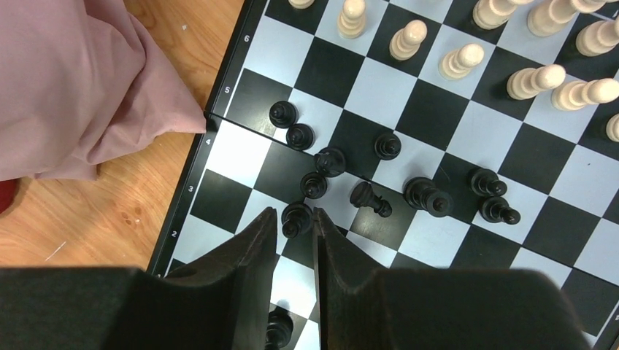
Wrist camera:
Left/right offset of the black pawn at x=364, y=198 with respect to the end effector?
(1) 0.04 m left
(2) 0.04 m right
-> 2
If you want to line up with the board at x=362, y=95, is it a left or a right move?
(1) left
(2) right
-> 2
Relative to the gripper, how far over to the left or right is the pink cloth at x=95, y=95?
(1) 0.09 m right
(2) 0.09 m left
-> 2
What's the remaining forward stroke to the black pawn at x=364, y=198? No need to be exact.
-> 0.02 m.
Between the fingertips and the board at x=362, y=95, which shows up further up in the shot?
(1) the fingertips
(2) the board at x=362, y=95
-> 2
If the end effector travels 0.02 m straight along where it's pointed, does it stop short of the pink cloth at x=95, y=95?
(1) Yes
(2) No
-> 1
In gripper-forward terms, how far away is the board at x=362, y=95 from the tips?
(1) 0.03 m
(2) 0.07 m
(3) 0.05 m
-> 2
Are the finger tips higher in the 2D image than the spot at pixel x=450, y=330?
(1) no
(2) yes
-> 2
